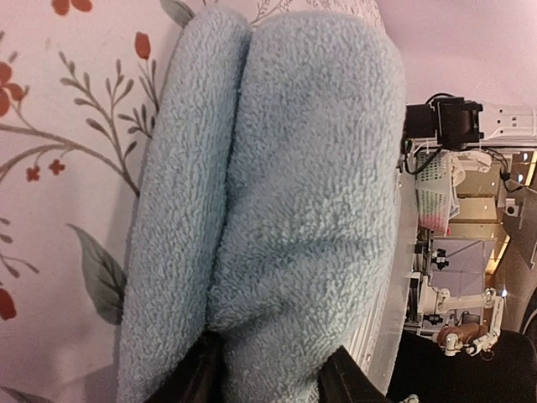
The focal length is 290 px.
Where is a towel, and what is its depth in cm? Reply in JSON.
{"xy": [181, 207], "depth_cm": 7.4}
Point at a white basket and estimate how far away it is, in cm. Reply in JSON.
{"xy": [433, 182], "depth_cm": 74.1}
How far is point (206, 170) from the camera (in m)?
0.079
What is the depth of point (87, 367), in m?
0.060
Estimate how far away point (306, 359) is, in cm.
6.9
